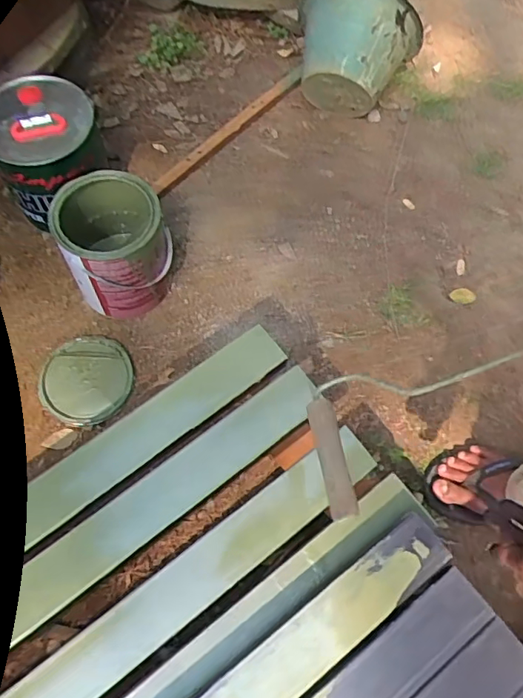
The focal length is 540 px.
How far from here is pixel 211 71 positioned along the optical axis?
47.59 inches

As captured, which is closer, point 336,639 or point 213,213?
point 336,639

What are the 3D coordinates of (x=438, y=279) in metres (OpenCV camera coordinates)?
(0.337, -0.132, 1.026)

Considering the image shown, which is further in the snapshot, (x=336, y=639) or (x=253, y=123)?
(x=253, y=123)

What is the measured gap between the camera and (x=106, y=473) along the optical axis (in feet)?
1.916

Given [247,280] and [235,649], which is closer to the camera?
[235,649]

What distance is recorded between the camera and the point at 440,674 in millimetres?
522

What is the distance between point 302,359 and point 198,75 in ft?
2.311

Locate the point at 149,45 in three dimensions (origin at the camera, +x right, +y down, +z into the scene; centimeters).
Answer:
(-24.5, -66.1, 117.8)

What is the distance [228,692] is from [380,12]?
44.02 inches

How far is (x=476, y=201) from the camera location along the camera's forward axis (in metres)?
1.106

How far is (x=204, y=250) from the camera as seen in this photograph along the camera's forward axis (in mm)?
1034

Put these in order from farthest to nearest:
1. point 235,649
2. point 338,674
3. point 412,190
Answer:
point 412,190, point 235,649, point 338,674

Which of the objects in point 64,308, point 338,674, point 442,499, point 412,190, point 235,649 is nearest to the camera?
point 338,674

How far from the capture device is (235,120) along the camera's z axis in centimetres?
115.1

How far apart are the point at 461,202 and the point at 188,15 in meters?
0.739

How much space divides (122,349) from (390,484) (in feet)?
1.727

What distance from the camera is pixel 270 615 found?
586 millimetres

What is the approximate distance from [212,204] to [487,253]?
1.796 ft

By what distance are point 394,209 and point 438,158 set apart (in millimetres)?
172

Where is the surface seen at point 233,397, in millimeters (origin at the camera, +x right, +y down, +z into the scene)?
(-32, 56, 622)

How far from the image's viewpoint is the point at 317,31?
0.995 meters

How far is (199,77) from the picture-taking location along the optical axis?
47.20 inches
